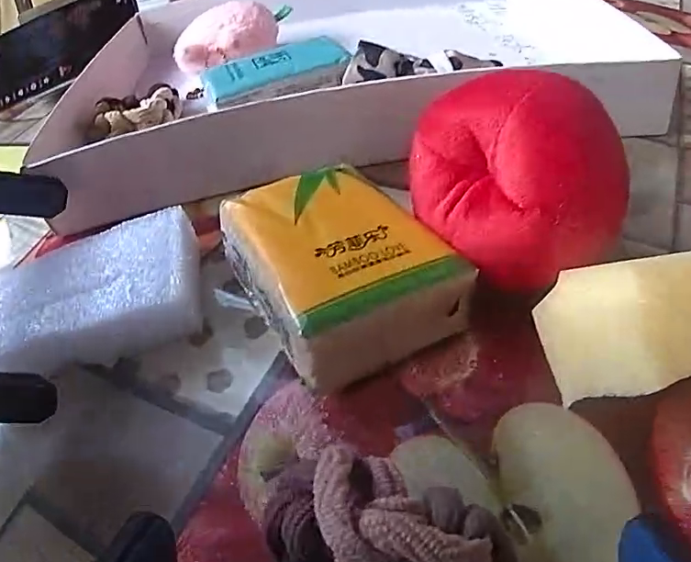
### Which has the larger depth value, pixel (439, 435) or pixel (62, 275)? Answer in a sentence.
Of pixel (439, 435) and pixel (62, 275), the one sitting further away is pixel (62, 275).

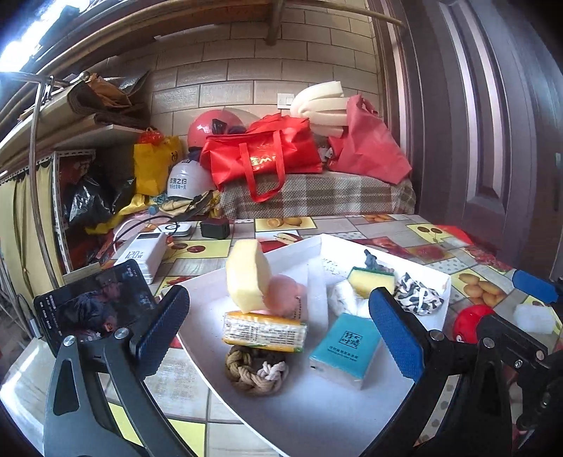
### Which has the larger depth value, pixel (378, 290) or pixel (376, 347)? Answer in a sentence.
Of pixel (378, 290) and pixel (376, 347), the one sitting further away is pixel (376, 347).

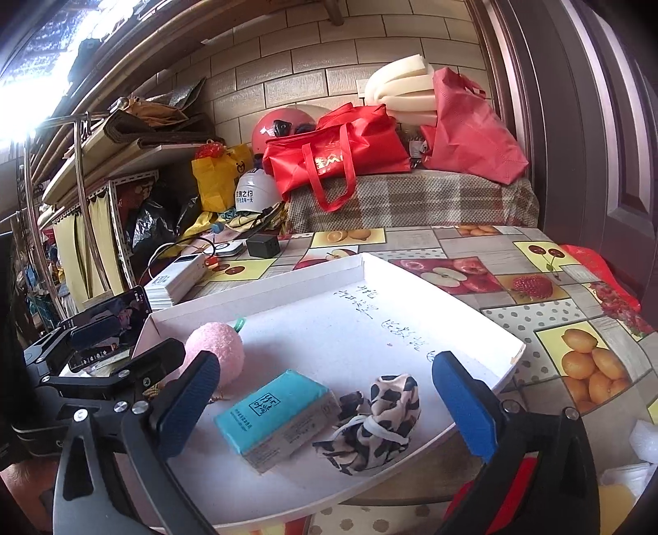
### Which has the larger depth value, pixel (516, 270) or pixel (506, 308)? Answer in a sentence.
Of pixel (516, 270) and pixel (506, 308), the one sitting further away is pixel (516, 270).

